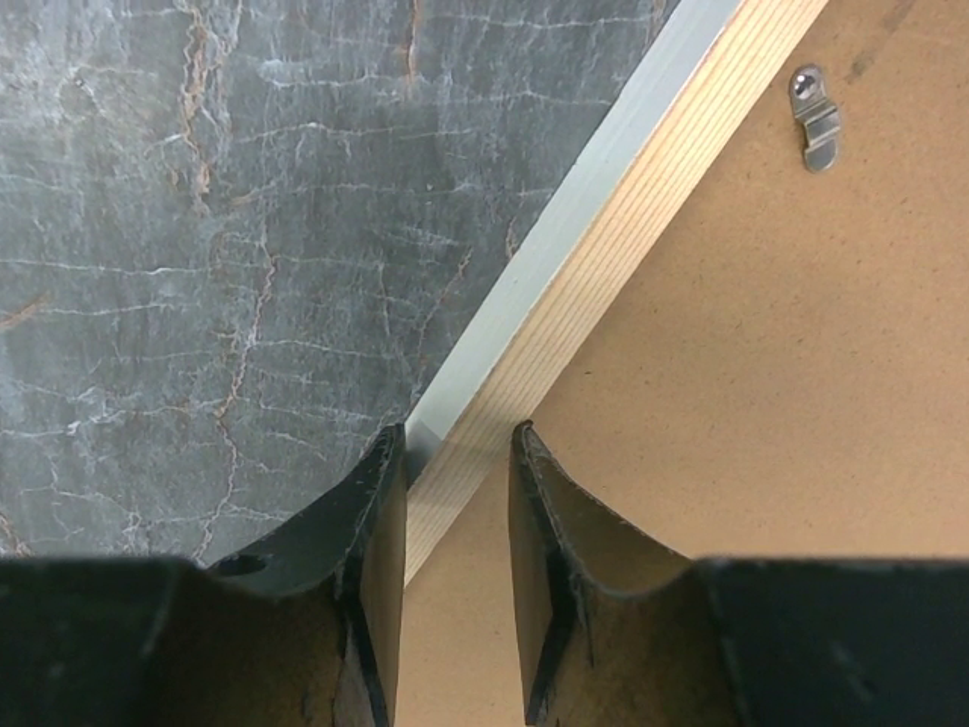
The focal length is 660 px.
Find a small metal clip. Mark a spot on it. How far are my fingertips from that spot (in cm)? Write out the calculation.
Where the fingertips would meet: at (459, 439), depth ≈ 15.0 cm
Small metal clip: at (815, 109), depth ≈ 13.5 cm
Forward = object depth − fingertip depth = 13.5 − 15.0 = -1.5 cm
Right of the fingertips ≈ 7.4 cm
Down from the fingertips ≈ -7.0 cm
Straight-line distance = √(forward² + right² + down²) = √((-1.5)² + 7.4² + (-7.0)²) = 10.3 cm
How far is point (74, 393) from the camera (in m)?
0.138
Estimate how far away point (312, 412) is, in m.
0.155
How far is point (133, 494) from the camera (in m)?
0.154
